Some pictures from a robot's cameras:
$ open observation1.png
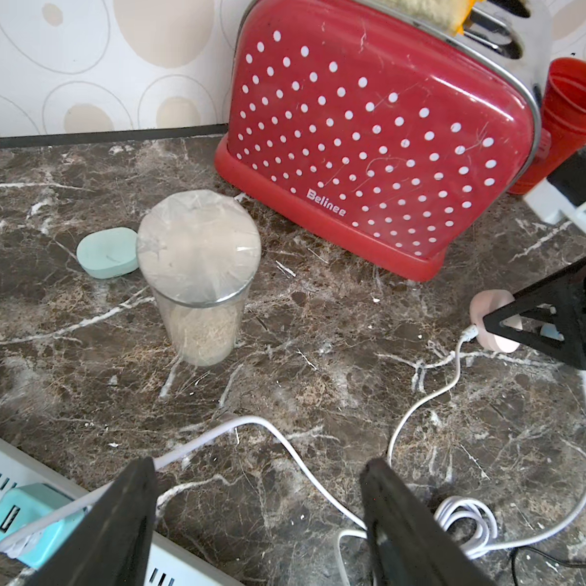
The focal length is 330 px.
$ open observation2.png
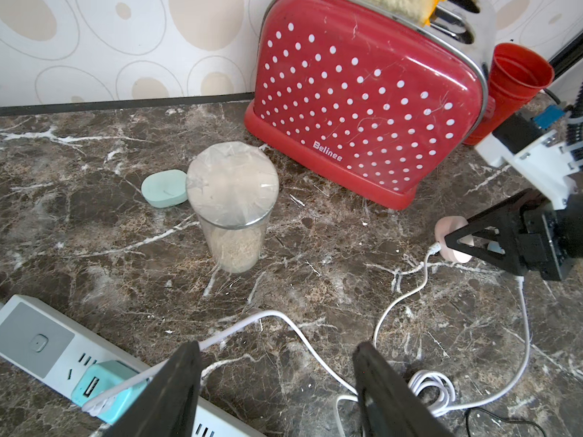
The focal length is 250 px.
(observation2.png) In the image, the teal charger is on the left.
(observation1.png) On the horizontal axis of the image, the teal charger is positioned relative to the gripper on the left.
